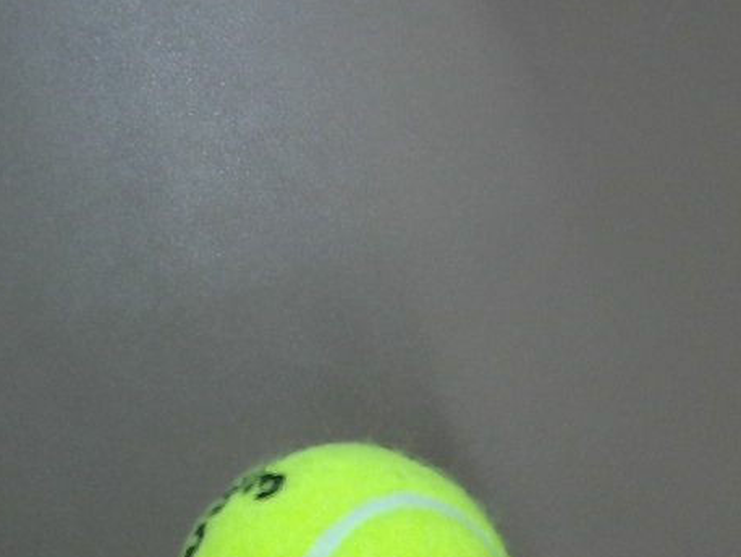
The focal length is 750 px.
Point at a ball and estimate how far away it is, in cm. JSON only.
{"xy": [335, 536], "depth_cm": 12.1}
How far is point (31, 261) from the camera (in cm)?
19.1
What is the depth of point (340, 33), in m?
0.21
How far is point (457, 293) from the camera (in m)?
0.20
